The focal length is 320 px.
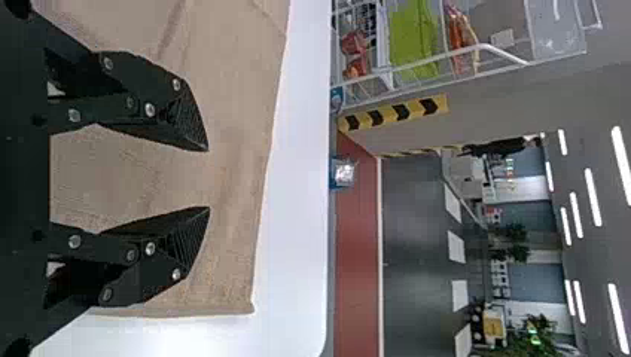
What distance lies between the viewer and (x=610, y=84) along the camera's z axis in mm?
1827

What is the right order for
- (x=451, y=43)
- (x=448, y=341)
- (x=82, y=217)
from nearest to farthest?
1. (x=82, y=217)
2. (x=451, y=43)
3. (x=448, y=341)

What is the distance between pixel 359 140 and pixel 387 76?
28.77 inches

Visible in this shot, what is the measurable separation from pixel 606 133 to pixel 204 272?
25.037 feet

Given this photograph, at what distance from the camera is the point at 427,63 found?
1594 millimetres

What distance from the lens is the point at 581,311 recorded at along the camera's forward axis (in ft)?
31.179

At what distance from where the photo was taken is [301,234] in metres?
0.500

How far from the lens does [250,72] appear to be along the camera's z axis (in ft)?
1.418

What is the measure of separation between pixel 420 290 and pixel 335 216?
2438mm

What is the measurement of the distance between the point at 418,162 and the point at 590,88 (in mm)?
2946

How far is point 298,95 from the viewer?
1.766 ft

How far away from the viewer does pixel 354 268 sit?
8.263 ft

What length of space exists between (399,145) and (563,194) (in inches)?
396.33

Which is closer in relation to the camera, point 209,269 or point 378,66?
point 209,269

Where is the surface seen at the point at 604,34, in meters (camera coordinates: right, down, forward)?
(1.530, -0.766, 1.727)

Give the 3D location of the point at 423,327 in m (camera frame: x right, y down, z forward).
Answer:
(1.299, 1.905, 4.054)

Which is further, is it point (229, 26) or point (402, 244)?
point (402, 244)

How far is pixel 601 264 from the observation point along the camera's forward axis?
22.927 ft

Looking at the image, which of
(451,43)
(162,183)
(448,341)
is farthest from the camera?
(448,341)

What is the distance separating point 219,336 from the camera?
345mm

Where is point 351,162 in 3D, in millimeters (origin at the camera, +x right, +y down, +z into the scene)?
(220, -100, 2259)

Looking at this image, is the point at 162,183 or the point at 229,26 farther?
the point at 229,26

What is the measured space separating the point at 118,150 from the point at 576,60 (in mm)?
2267
